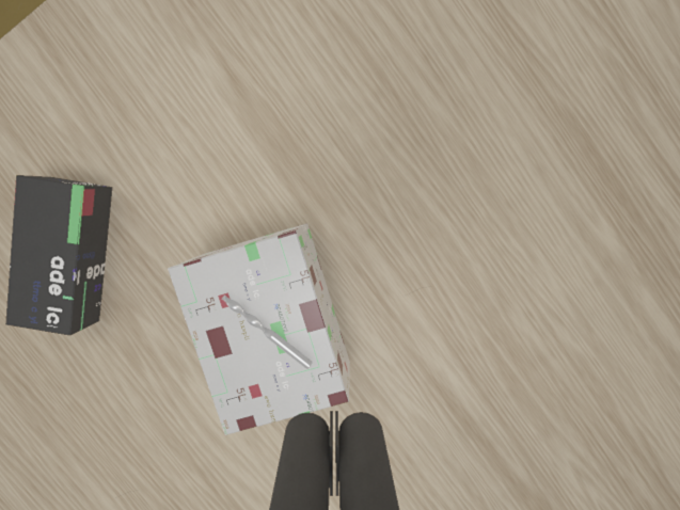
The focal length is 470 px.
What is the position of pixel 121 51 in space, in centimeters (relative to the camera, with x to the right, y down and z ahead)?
(-16.3, -15.1, 34.8)

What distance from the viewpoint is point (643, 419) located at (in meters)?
0.373

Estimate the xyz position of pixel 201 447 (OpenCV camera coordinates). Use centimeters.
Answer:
(-11.5, 15.9, 38.7)

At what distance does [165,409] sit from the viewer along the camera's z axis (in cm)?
38.3

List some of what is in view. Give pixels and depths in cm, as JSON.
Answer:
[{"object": "box", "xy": [281, 306], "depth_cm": 29.3}]

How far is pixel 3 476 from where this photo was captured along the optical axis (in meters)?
0.395

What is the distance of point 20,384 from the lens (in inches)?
15.11

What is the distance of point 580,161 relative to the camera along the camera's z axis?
0.349 metres

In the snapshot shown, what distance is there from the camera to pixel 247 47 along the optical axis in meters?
0.345

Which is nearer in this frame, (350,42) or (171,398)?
(350,42)

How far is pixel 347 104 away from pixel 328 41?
47mm

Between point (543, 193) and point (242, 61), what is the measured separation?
0.805 feet

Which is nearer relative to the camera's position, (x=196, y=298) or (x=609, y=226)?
(x=196, y=298)

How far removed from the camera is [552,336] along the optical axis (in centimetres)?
36.6

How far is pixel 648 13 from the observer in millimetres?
334

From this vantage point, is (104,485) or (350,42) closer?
(350,42)

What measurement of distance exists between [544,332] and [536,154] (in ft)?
0.451

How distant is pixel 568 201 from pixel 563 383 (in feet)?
0.472
